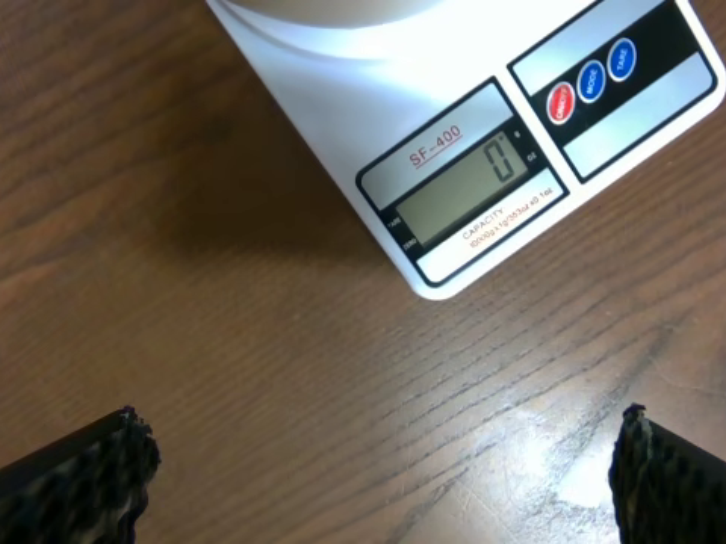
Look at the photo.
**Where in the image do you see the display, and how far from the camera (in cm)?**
x=462, y=191, 19.2 cm

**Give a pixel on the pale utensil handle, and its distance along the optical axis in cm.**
No pale utensil handle in view, so I can't say.

